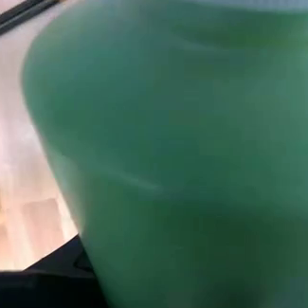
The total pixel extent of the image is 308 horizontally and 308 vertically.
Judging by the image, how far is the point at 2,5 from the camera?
25.5 cm

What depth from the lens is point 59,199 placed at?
10.71 inches

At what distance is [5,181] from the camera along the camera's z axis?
0.261 m

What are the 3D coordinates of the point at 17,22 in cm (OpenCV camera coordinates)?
(-11.2, -10.8, 25.8)

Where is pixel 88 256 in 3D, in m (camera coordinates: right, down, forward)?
(-0.013, 0.021, 0.064)

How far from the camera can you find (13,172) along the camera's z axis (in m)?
0.263

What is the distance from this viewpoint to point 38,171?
0.876 ft

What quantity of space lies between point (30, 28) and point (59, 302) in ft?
0.883

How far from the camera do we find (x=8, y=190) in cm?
26.2

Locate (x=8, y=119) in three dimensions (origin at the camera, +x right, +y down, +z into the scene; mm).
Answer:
(-120, -28, 260)

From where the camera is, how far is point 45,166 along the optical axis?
0.880 ft

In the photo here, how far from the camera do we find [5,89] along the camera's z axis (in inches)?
10.18

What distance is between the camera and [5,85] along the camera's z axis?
0.259 meters
